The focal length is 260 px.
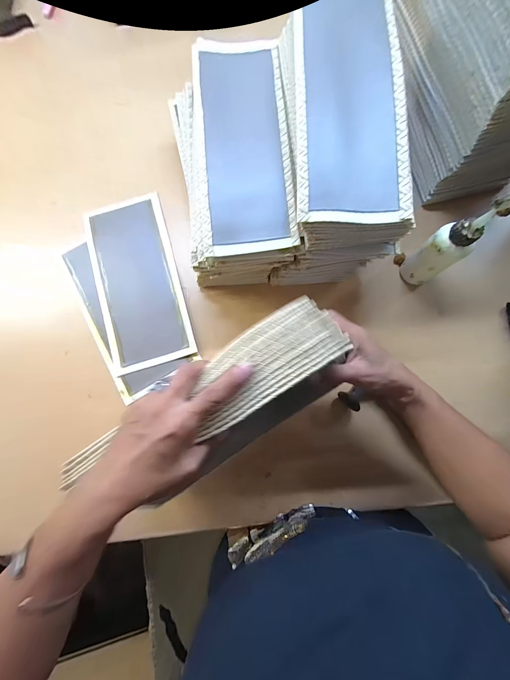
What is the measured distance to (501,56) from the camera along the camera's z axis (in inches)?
10.01

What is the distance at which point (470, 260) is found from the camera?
0.431 m

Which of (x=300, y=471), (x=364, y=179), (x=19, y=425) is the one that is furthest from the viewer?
(x=19, y=425)

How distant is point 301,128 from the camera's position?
261 millimetres

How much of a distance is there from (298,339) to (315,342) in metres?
0.015

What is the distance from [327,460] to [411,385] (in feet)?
0.551

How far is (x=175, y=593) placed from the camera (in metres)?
0.525

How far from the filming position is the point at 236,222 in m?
0.308

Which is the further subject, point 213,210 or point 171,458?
point 213,210

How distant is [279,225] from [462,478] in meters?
0.330

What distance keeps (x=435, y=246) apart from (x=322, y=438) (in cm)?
28.5

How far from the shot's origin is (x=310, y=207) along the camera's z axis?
0.831ft

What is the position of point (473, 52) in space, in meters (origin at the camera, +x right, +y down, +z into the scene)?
(0.232, -0.306, 0.279)

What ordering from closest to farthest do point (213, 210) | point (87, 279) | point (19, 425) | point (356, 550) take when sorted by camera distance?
point (356, 550) < point (213, 210) < point (87, 279) < point (19, 425)

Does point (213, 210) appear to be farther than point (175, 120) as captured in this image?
No

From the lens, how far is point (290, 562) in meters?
0.222

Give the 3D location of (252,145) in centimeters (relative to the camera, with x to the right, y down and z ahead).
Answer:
(-0.3, -23.0, 31.1)

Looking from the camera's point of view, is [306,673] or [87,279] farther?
[87,279]

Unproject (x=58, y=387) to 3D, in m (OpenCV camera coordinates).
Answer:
(-0.565, 0.138, 0.755)

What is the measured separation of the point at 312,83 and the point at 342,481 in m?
0.462

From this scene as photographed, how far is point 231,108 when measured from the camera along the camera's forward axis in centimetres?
31.5

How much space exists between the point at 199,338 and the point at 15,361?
625 millimetres

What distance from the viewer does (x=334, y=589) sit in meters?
0.192
